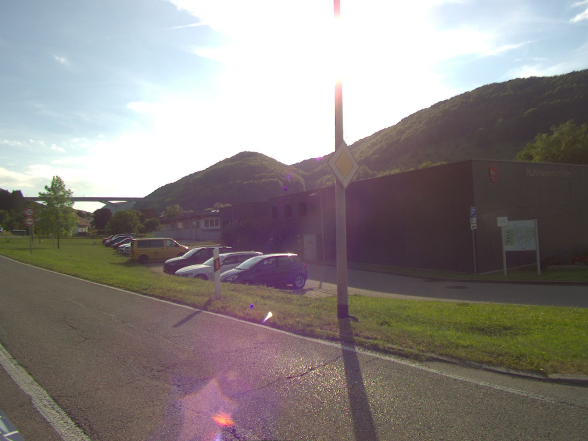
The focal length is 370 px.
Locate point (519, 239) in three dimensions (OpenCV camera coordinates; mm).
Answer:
(9594, 800, 16289)

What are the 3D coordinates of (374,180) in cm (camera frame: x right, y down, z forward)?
(535, -258, 2482)

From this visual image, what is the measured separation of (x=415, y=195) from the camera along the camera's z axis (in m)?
21.9

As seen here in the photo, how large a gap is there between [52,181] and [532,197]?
1749 inches

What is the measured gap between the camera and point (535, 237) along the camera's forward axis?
16.2m

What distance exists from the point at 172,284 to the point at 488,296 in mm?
10443

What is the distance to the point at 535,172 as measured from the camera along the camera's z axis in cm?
2215

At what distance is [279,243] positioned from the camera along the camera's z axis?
33.3 m

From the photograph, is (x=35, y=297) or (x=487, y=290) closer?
(x=35, y=297)

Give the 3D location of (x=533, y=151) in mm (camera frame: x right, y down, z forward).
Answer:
(34721, -9759, 55560)

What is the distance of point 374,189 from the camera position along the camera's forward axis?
24.7 metres

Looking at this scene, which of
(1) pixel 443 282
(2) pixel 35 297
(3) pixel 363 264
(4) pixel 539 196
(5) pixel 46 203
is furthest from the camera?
(5) pixel 46 203

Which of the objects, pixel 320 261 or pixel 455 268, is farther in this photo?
pixel 320 261

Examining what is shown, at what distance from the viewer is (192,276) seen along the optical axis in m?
15.9

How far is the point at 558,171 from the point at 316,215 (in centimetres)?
1615

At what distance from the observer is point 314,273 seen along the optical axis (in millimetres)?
21136

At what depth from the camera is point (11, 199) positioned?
75.9ft

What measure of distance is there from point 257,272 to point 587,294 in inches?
421

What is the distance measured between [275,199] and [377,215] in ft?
45.2

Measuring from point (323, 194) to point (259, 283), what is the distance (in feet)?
54.1

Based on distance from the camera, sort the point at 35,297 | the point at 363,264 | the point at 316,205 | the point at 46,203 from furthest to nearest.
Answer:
the point at 46,203, the point at 316,205, the point at 363,264, the point at 35,297

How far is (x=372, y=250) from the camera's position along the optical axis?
992 inches

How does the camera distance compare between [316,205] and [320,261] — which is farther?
[316,205]
